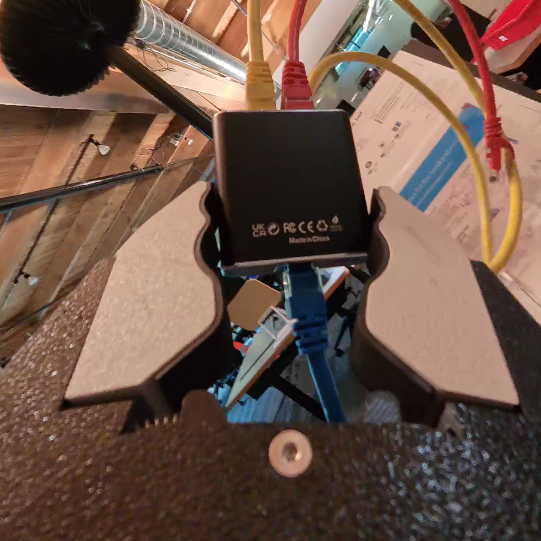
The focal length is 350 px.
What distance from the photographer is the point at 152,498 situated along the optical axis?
51mm

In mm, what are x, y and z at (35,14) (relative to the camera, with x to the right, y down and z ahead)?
(-520, -569, 720)

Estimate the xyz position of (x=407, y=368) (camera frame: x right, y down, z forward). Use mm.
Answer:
(26, 18, 67)

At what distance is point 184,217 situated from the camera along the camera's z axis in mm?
105

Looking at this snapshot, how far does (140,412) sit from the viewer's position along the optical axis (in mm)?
67

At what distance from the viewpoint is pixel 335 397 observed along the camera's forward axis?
0.417 feet

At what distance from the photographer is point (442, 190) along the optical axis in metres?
0.514

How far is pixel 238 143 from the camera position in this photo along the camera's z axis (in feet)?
0.382

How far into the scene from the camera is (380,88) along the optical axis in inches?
22.84

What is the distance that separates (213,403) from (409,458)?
0.103 feet

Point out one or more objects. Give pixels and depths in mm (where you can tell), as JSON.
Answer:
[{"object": "yellow cord", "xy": [258, 76]}, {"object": "pole", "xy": [69, 14], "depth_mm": 766}, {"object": "blue cord", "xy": [309, 317]}, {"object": "red cord", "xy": [297, 81]}, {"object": "small black switch", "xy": [287, 183], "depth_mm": 116}]

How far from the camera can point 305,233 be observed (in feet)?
0.376

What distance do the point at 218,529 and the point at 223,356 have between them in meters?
0.036
